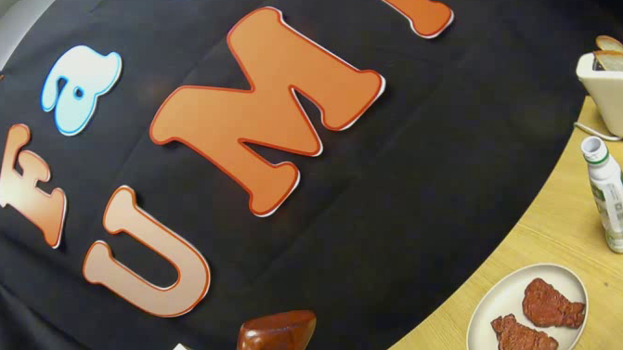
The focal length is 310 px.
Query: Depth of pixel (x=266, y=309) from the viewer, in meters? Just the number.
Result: 0.580
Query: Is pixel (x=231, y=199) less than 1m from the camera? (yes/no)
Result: Yes
